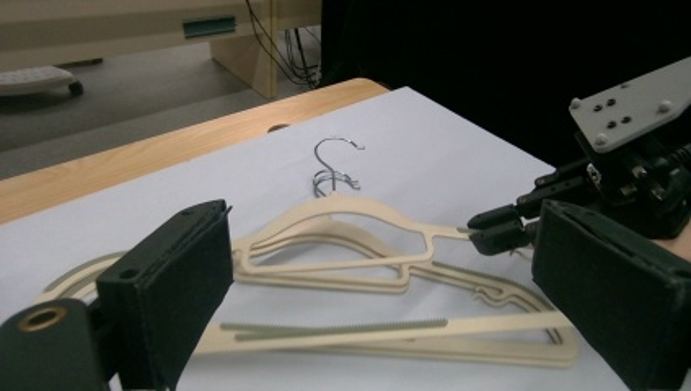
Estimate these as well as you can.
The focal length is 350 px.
larger camera distance point (628, 333) or point (212, 98) = point (212, 98)
larger camera distance point (250, 281) or point (295, 134) = point (295, 134)
larger camera distance point (455, 360) or point (225, 160) = point (225, 160)
point (522, 341) depth (from camera) = 29.0 centimeters
Distance (point (250, 281), point (225, 160)) = 17.3 centimeters
point-to-point distance point (455, 360)–point (212, 98) = 170.3 centimeters
